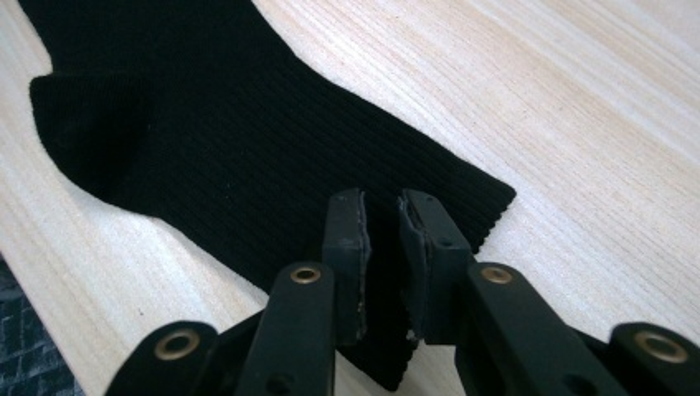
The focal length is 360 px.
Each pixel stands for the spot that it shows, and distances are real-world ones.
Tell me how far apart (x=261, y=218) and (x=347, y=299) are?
38mm

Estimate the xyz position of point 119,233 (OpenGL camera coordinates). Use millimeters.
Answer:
(-77, -12, -120)

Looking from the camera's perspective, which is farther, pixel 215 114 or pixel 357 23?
pixel 357 23

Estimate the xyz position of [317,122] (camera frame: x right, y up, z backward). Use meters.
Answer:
(-0.010, 0.023, -0.112)

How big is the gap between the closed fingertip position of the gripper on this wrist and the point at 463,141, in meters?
0.043

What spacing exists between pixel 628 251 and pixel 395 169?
8.0 cm

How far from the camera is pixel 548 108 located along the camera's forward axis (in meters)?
0.130

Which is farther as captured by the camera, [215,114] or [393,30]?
[393,30]

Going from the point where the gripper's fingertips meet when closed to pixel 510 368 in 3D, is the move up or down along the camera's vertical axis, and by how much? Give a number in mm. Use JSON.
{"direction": "down", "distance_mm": 18}

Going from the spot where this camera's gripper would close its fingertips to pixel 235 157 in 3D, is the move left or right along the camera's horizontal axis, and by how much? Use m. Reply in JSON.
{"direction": "left", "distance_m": 0.043}

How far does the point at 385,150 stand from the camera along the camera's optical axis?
10.6 centimetres

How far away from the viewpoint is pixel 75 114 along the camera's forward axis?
11.2cm

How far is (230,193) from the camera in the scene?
0.101 metres

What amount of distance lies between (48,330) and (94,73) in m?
0.085

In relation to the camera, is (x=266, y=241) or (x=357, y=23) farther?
(x=357, y=23)

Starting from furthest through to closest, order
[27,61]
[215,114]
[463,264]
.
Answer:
1. [27,61]
2. [215,114]
3. [463,264]

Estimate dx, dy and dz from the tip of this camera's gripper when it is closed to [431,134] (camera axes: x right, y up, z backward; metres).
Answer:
(0.020, 0.029, -0.014)

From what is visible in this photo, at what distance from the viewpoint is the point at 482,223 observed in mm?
101

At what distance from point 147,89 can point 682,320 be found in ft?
0.609

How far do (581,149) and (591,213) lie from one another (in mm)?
23

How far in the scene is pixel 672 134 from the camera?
0.125 metres

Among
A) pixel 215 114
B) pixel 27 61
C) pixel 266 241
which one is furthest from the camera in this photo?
pixel 27 61

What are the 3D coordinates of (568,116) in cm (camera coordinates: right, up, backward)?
(7.9, 2.9, -12.8)

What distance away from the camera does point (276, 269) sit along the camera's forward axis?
0.095m

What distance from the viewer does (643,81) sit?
5.20 inches

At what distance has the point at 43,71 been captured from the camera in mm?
135

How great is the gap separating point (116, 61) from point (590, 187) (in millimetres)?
172
